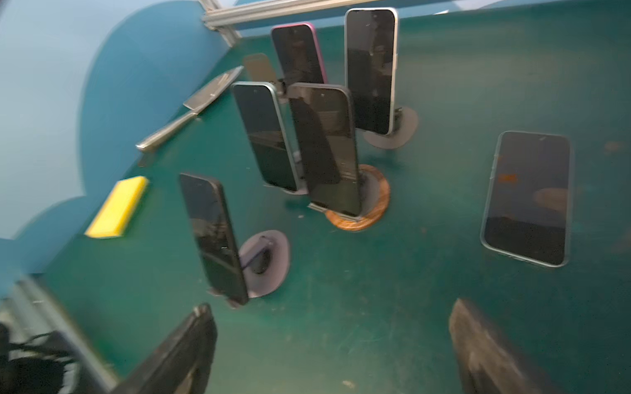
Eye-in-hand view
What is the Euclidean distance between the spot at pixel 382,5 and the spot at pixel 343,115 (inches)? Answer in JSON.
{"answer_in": 17}

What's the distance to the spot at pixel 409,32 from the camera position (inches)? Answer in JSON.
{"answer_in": 20}

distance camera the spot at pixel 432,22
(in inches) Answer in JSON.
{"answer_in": 20}

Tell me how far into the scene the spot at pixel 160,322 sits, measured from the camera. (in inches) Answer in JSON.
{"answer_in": 17}

